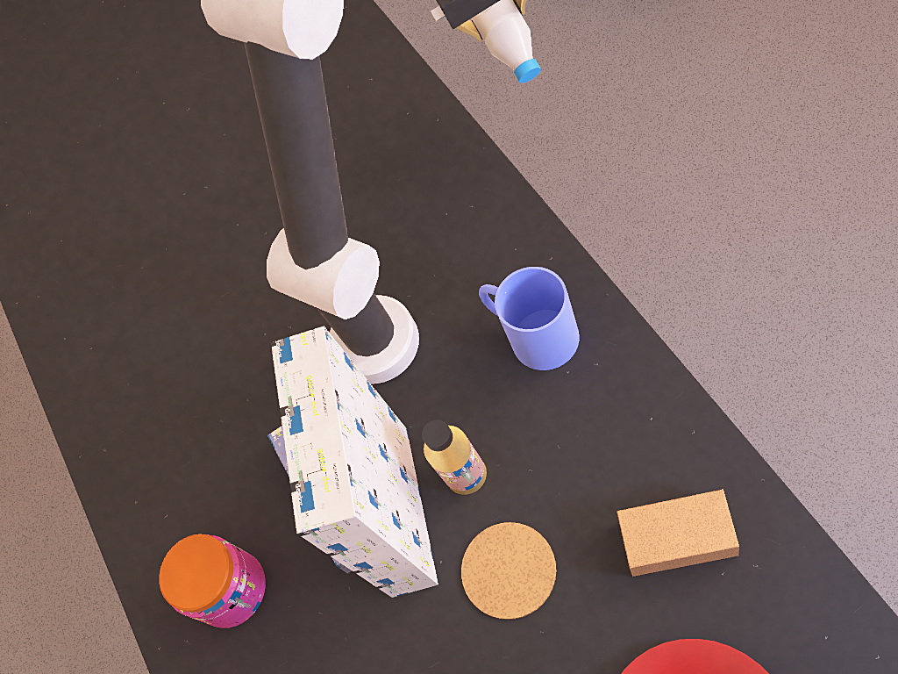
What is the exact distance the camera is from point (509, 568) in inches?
41.89

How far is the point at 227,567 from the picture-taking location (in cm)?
104.6

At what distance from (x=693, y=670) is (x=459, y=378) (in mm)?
418

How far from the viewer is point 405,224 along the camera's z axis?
1.299 m

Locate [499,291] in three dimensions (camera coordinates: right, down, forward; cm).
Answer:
(5.6, -5.1, 109.9)

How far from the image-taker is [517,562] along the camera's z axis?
3.494ft

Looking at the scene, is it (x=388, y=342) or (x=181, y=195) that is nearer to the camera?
(x=388, y=342)

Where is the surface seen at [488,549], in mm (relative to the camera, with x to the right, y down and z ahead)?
(43, 234, 1079)

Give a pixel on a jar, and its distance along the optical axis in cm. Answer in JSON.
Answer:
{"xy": [212, 581], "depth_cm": 104.2}

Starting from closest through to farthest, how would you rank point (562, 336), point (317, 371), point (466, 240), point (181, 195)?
point (317, 371) < point (562, 336) < point (466, 240) < point (181, 195)

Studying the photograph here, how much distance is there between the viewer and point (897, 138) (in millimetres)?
2103

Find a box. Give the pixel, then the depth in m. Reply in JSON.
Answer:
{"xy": [350, 466], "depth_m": 0.866}

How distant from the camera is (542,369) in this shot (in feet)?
3.795

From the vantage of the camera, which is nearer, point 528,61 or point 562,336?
point 562,336

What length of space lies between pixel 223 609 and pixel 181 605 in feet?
0.147

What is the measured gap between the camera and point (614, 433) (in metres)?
1.105

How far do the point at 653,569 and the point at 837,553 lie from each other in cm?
18.4

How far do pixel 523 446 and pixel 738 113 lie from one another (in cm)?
139.3

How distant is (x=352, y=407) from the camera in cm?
94.1
